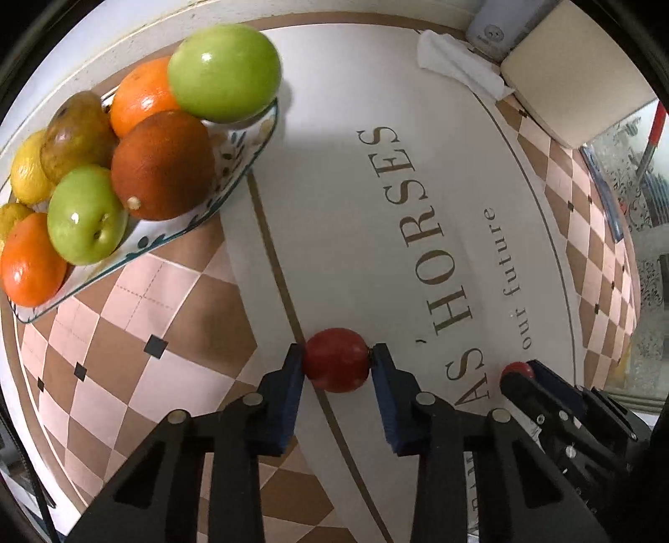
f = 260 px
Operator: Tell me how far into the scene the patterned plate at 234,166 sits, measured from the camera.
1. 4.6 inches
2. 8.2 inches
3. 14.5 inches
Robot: 1.
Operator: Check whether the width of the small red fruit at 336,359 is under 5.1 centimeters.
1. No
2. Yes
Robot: 2.
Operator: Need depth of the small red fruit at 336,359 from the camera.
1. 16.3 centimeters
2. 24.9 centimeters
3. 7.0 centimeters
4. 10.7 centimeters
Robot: 4.
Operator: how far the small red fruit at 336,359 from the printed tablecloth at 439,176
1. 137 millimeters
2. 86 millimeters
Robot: 1.
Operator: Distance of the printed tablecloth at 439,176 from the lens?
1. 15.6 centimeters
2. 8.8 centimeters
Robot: 1.
